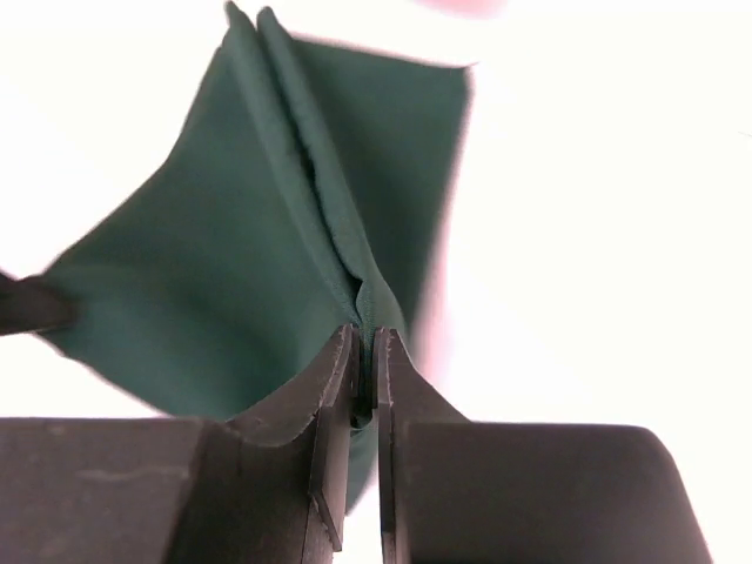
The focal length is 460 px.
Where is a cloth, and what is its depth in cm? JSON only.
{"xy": [283, 223], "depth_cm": 30.7}
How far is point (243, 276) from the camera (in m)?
0.316
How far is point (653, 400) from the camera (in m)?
0.319
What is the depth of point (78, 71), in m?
0.451
